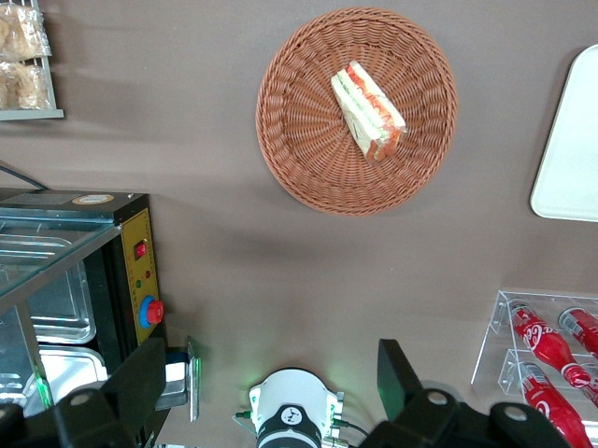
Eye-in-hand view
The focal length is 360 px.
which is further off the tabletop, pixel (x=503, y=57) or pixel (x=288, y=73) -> Pixel (x=288, y=73).
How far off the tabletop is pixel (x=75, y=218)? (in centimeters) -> 12.5 centimetres.
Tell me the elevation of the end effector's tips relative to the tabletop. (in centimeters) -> 47.4 centimetres.
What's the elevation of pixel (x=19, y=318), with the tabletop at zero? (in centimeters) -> 29.4 centimetres.
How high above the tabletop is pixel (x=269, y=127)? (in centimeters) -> 3.7 centimetres.
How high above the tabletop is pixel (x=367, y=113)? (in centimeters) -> 10.5 centimetres.
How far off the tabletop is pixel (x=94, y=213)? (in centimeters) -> 12.4 centimetres.
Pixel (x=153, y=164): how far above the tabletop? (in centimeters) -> 0.0 centimetres.
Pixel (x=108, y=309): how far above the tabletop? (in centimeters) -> 13.4 centimetres.
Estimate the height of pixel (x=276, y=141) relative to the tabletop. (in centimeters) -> 2.8 centimetres.
